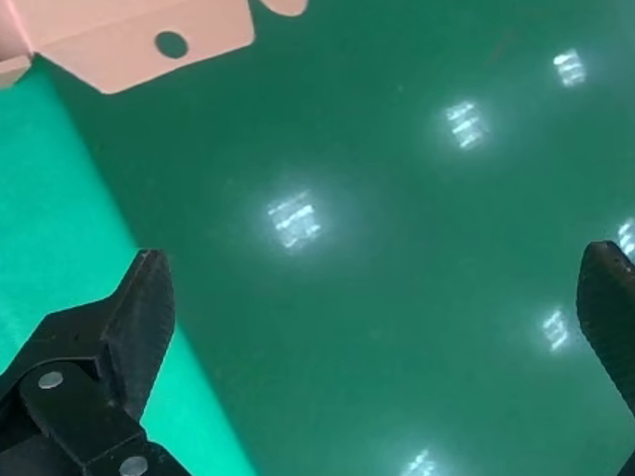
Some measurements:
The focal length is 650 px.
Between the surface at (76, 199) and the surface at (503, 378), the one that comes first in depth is the surface at (76, 199).
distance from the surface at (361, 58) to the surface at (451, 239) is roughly 21.9 cm
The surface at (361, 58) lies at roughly 65.3 cm from the camera.
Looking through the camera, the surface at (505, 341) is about 75.2 cm away.
